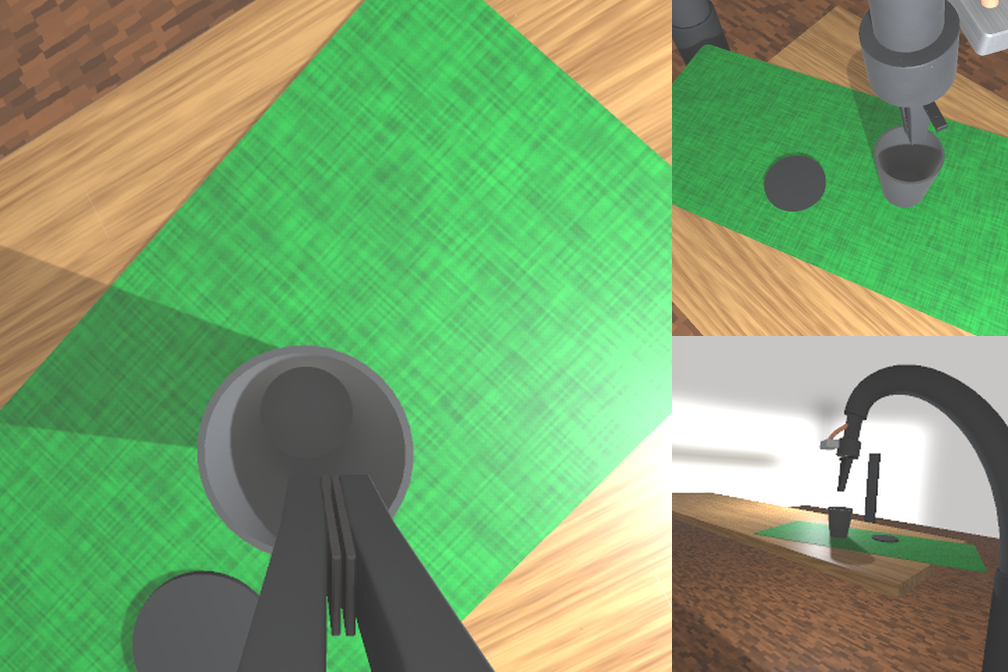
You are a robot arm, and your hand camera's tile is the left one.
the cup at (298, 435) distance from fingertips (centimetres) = 13.7
